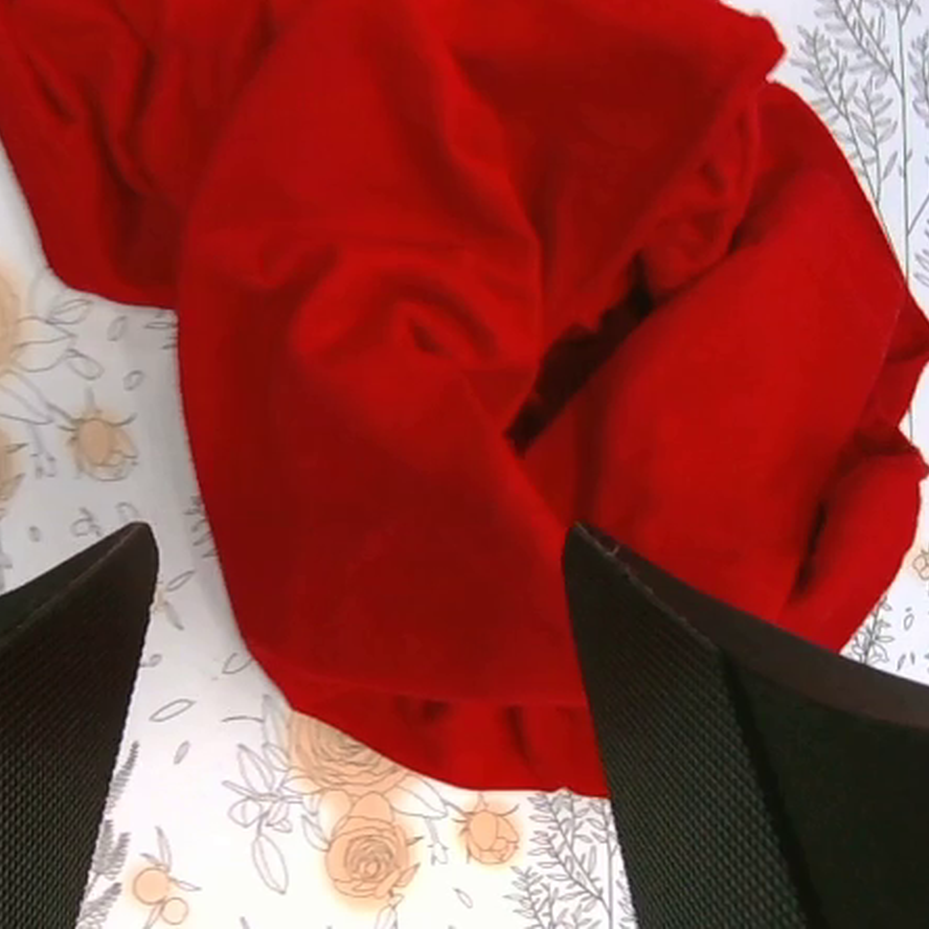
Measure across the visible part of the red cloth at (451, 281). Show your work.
Physical size ≈ 18.9 cm
Endpoints: (186, 419), (799, 102)
Size in pixels = √((799 − 186)² + (419 − 102)²) = 690 px
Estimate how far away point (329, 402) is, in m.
0.178
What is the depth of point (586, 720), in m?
0.235
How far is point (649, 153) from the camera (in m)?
0.172
